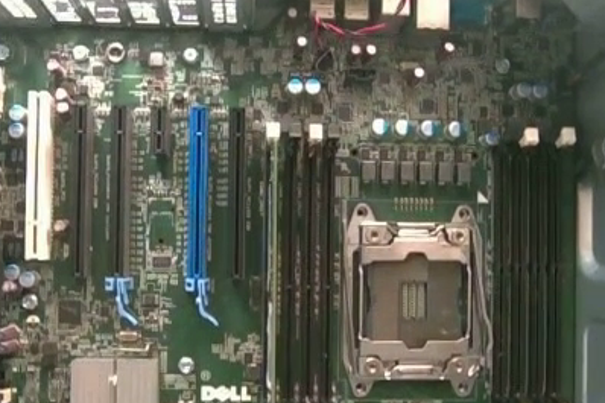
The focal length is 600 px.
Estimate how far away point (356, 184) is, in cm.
32.4
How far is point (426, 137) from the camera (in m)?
0.322
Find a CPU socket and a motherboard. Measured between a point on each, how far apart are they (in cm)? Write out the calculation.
CPU socket: at (412, 310), depth ≈ 32.2 cm
Motherboard: at (280, 280), depth ≈ 31.8 cm
Gap across the image ≈ 7.3 cm
Depth gap = 32.2 - 31.8 = 0.4 cm
Straight-line distance = √(gap across the image² + depth gap²) = √(7.3² + 0.4²) = 7.3 cm
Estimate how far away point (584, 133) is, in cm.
32.2
